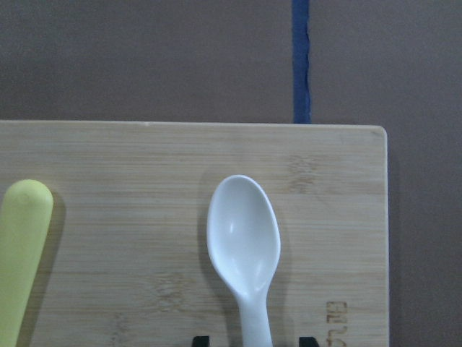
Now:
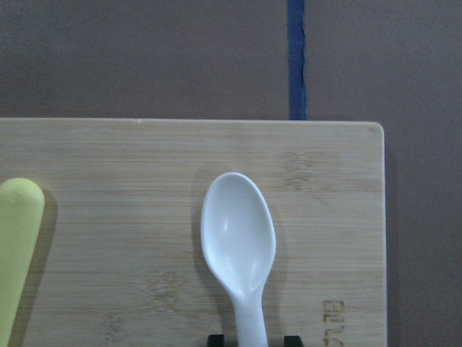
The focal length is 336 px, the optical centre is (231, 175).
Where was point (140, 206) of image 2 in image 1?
[147, 208]
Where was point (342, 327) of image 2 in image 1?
[345, 327]
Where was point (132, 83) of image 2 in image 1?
[139, 86]
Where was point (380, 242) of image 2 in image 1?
[383, 244]
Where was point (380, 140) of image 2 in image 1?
[383, 144]
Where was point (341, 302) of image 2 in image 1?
[344, 303]
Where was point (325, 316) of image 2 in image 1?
[329, 317]
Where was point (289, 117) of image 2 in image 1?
[293, 120]
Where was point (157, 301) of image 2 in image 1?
[163, 302]
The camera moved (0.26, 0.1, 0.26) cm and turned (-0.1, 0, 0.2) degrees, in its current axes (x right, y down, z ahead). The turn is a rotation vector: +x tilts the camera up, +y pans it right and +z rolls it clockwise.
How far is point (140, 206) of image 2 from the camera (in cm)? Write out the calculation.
Same point in image 1: (147, 208)
Lens distortion: small
Corrected for the turn = (147, 208) rotated by (0.1, 0, -0.2) degrees = (147, 208)
Shift in x = 147 − 140 = 7 px, too small to triangulate
Depth by eye ≈ 16.3 cm
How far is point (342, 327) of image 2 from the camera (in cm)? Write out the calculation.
Same point in image 1: (345, 327)
Lens distortion: small
Corrected for the turn = (345, 327) rotated by (0.1, 0, -0.2) degrees = (345, 326)
Shift in x = 345 − 342 = 3 px, too small to triangulate
Depth by eye ≈ 16.1 cm
